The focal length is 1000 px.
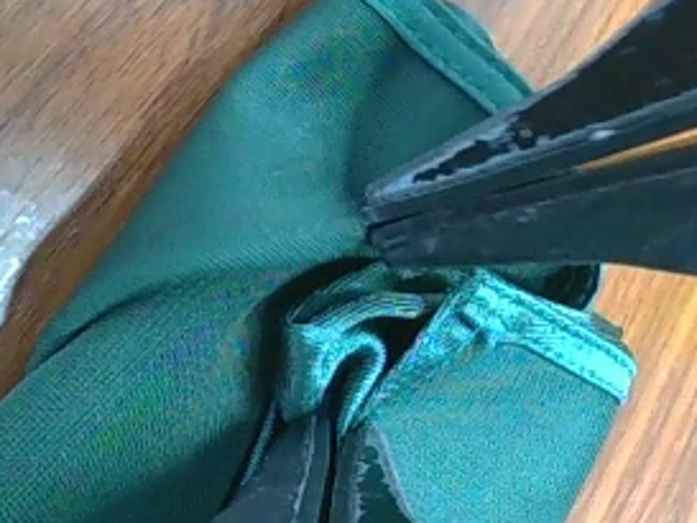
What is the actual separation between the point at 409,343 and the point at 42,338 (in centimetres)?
5.1

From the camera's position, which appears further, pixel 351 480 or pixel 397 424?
pixel 397 424

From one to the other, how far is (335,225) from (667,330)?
0.117m

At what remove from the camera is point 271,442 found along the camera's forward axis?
0.447 ft

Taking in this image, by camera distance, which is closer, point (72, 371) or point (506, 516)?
point (72, 371)

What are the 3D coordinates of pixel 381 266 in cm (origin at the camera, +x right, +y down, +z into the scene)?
(0.5, 0.1, 14.5)

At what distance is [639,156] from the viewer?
99mm

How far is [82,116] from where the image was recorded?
129 mm

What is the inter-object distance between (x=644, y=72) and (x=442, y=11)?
6.4 centimetres

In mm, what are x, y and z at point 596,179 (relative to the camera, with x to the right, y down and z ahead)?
(26, -8, 102)

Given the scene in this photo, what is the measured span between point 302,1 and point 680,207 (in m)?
0.076

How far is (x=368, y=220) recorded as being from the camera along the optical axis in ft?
0.442

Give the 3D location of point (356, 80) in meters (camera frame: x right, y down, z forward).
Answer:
(0.001, -0.027, 0.148)

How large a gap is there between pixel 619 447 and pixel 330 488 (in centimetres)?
12.2

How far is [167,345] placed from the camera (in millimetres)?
131

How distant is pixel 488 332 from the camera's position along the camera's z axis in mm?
155

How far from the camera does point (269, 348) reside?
0.140m

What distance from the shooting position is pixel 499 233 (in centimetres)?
11.4

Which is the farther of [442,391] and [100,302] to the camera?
[442,391]

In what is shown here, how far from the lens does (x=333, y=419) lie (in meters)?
0.143

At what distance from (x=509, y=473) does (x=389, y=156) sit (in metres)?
0.059
